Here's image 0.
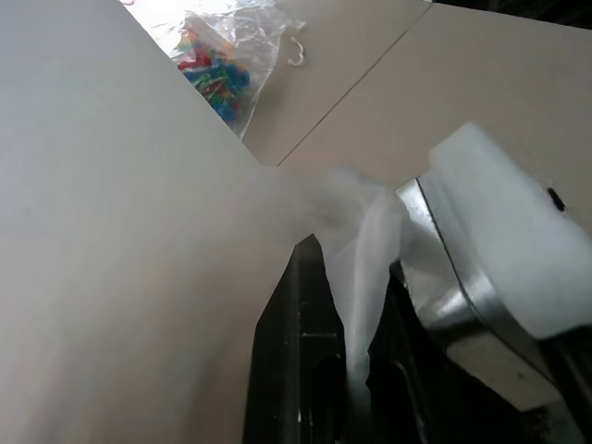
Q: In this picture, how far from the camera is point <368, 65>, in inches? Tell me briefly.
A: About 14.5 inches from the camera.
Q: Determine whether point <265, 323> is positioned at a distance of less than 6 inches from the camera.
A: yes
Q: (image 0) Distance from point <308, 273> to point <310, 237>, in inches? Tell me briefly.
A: That's roughly 0.4 inches.
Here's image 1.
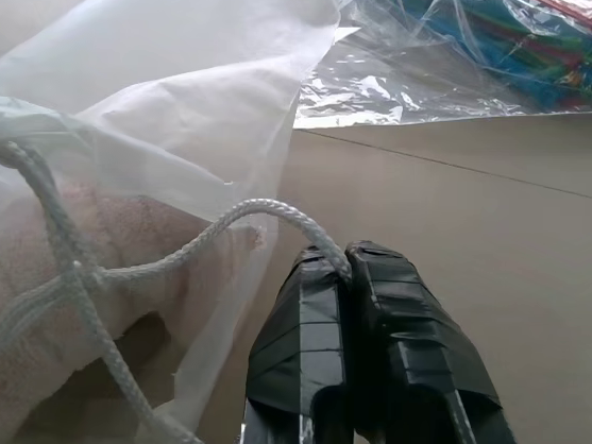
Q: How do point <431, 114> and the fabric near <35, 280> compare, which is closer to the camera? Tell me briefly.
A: The fabric near <35, 280> is the nearer one.
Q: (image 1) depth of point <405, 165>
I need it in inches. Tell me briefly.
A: Roughly 7.7 inches from the viewpoint.
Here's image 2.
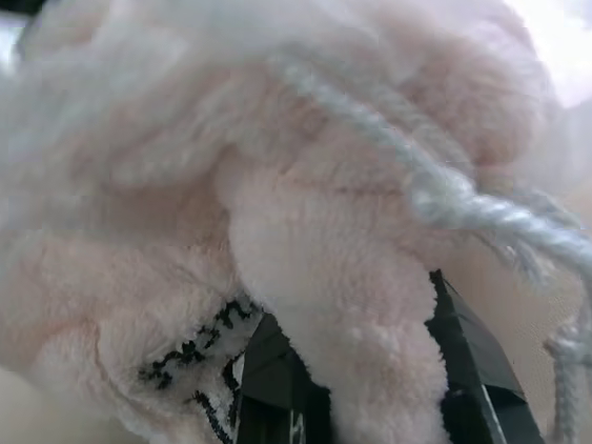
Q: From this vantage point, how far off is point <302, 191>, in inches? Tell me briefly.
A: That's 2.3 inches.
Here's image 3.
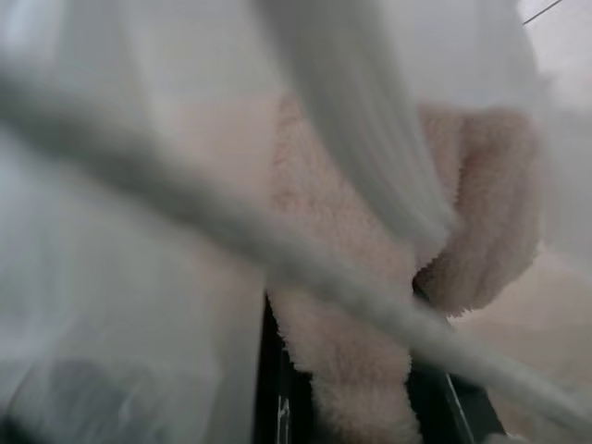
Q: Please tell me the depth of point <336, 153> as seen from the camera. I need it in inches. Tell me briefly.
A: About 3.0 inches from the camera.
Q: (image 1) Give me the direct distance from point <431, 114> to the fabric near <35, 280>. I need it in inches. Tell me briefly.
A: ~7.6 inches
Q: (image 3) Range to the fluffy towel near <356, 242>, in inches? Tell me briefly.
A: 2.9 inches.
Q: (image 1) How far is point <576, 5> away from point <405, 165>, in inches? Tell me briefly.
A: Estimated: 6.0 inches.
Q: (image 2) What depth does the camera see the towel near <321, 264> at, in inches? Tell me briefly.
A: The towel near <321, 264> sits about 2.3 inches away.
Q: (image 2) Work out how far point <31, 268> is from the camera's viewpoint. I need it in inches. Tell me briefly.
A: Looks like 3.4 inches.
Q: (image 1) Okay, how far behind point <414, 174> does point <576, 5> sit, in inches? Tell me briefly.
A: 1.7 inches, approximately.
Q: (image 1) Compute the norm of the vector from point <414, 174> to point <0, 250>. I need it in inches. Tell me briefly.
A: They're about 6.2 inches apart.
